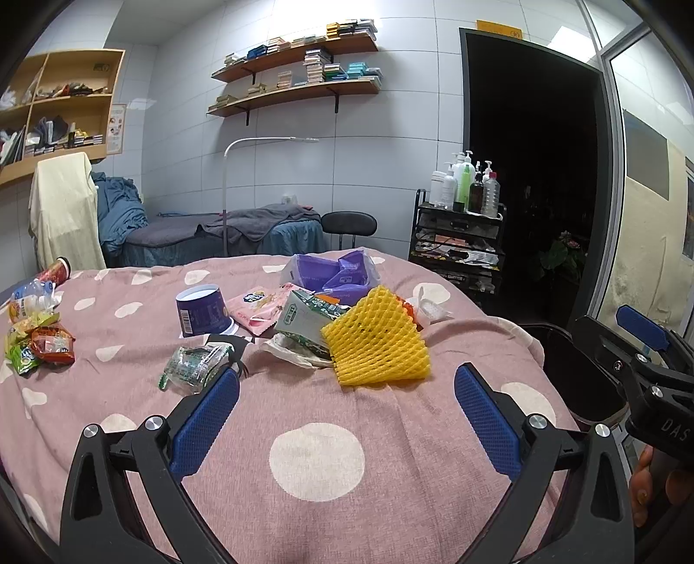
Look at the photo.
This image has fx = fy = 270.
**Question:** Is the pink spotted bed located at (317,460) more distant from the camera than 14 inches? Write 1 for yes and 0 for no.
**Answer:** 0

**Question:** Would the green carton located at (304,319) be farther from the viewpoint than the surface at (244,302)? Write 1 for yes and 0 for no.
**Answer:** 0

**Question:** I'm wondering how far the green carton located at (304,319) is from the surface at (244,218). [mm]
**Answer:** It comes to 980 millimeters.

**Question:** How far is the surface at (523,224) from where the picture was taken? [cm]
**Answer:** Approximately 266.0 centimeters.

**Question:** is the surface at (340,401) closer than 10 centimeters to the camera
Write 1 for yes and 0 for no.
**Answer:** 0

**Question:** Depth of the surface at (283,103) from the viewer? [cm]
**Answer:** 140.4 centimeters, roughly.

